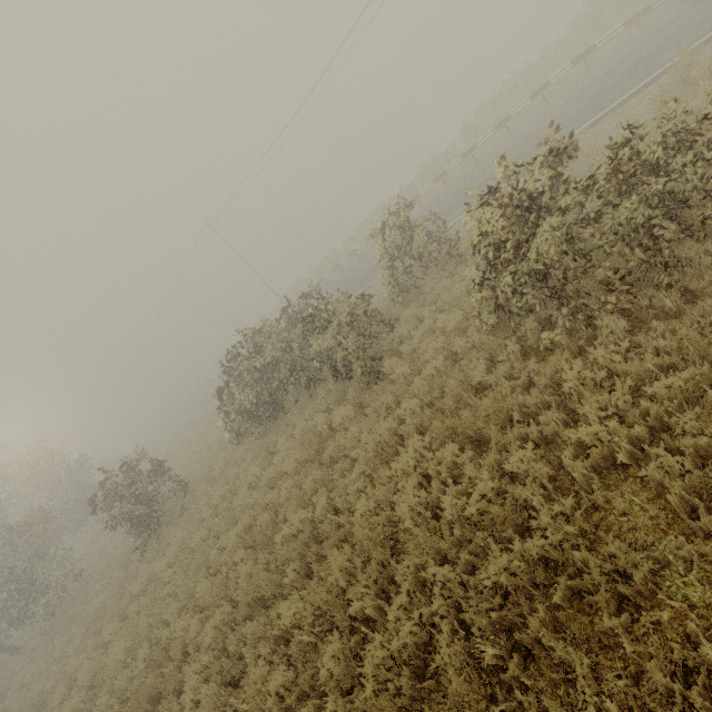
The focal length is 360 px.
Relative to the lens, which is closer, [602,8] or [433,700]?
[433,700]

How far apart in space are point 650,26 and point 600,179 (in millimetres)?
15444

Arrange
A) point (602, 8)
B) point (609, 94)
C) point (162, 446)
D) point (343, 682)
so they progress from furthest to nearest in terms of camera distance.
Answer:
point (162, 446)
point (602, 8)
point (609, 94)
point (343, 682)

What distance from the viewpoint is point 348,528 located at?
687 centimetres

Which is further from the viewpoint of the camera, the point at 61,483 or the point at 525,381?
the point at 61,483

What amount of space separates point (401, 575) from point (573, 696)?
2.49 meters

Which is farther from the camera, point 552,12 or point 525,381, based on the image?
point 552,12

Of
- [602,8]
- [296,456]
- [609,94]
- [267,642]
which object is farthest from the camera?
[602,8]

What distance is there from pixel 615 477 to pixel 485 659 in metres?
2.51

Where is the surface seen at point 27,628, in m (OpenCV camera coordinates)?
(-19.29, 15.96, 20.89)

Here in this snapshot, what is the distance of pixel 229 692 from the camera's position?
245 inches

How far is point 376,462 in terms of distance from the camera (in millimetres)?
7621

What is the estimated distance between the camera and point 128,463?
47.8 ft

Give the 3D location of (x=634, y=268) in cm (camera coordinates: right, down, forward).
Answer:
(442, -138, 564)

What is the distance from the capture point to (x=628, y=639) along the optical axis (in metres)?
3.24

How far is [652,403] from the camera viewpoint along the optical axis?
13.6 feet

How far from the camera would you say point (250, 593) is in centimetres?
721

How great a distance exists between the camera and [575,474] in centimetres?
433

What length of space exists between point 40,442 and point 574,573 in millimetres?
34669

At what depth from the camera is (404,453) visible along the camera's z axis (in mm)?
6461

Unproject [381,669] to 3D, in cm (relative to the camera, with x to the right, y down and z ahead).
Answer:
(30, 381, 433)

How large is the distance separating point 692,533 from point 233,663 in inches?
296
